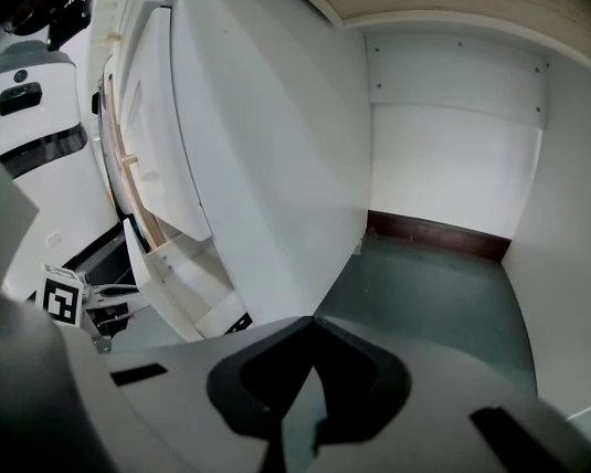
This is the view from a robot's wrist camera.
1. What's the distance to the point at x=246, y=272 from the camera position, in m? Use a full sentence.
The z-distance from the camera to the point at x=246, y=272 is 0.192 m.
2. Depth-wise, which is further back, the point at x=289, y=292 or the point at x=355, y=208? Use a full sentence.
From the camera's viewpoint, the farther of the point at x=289, y=292 and the point at x=355, y=208 is the point at x=355, y=208.
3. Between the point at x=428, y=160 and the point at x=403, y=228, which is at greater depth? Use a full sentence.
Looking at the point at x=428, y=160 and the point at x=403, y=228, the one further back is the point at x=403, y=228.
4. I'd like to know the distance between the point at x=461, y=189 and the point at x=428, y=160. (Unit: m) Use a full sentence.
The Euclidean distance from the point at x=461, y=189 to the point at x=428, y=160 measures 0.146 m.
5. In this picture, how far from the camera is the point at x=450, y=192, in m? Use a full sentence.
Looking through the camera, the point at x=450, y=192 is about 0.403 m away.
